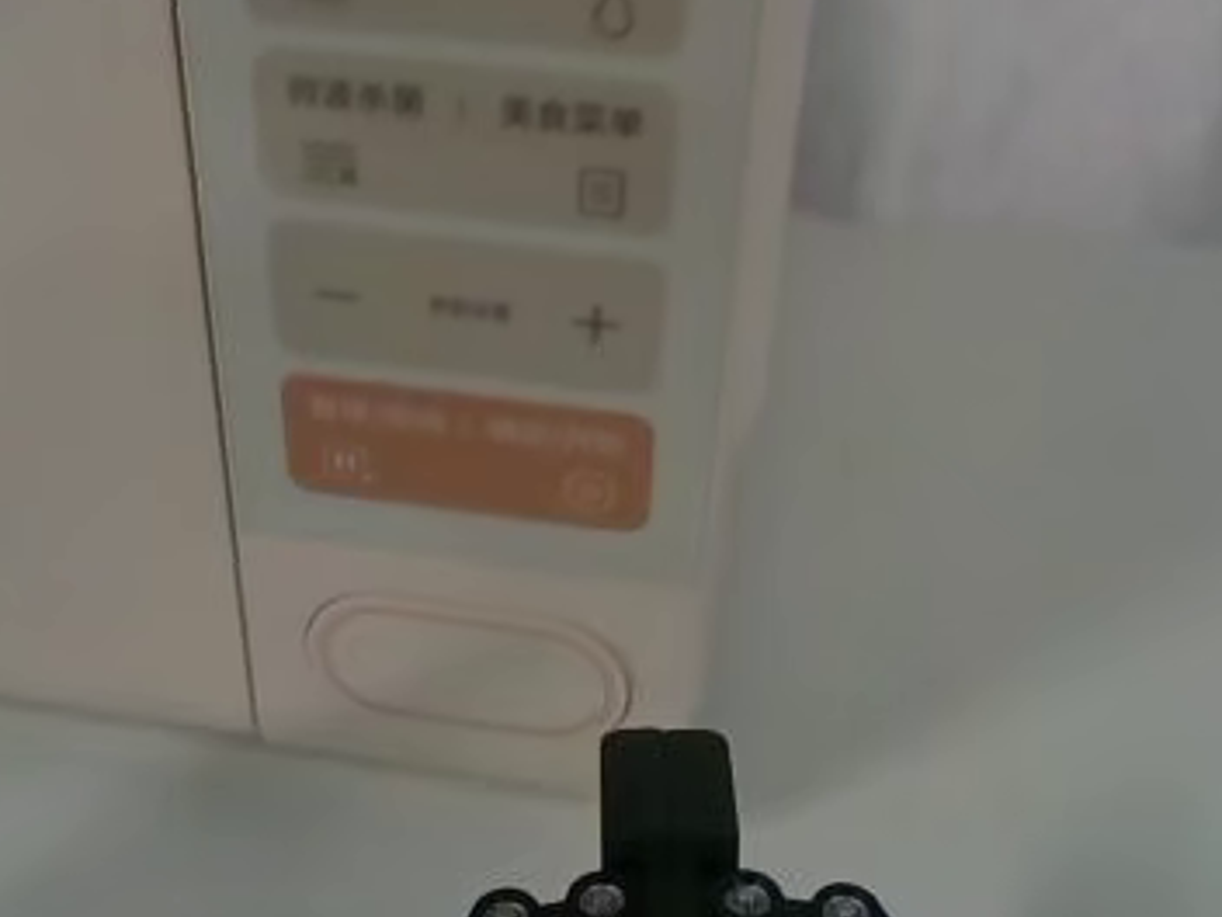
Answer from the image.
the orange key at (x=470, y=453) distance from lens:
22.2 centimeters.
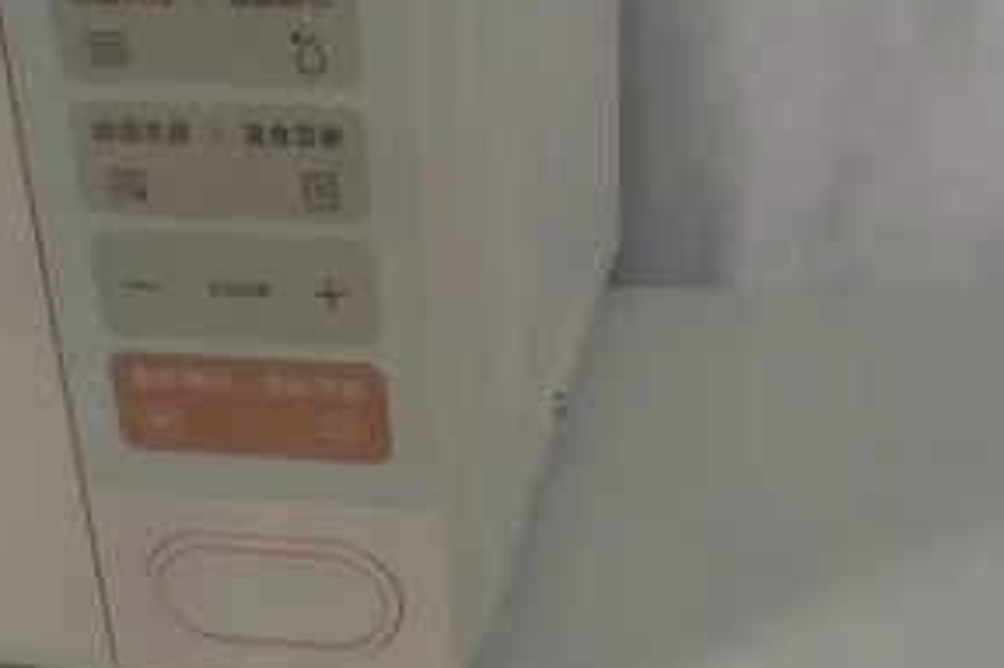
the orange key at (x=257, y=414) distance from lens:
29.1 centimeters.
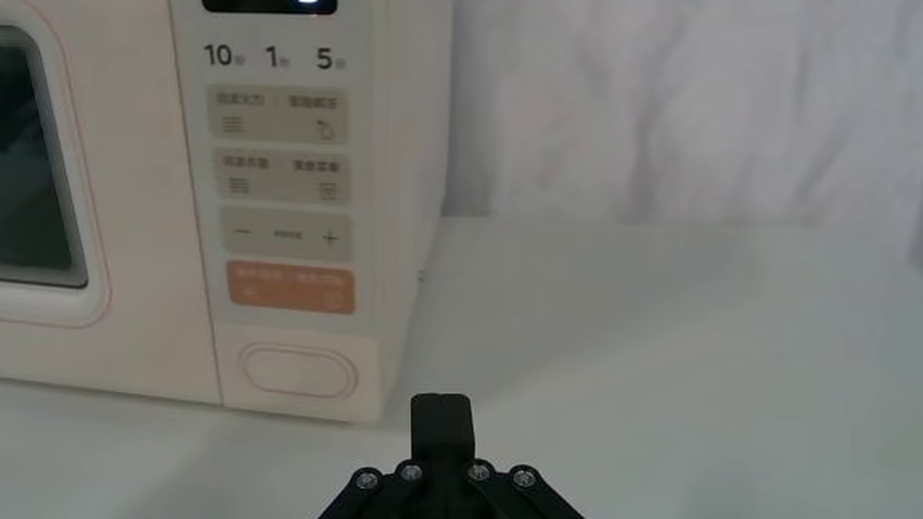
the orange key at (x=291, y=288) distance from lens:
28.9 centimeters.
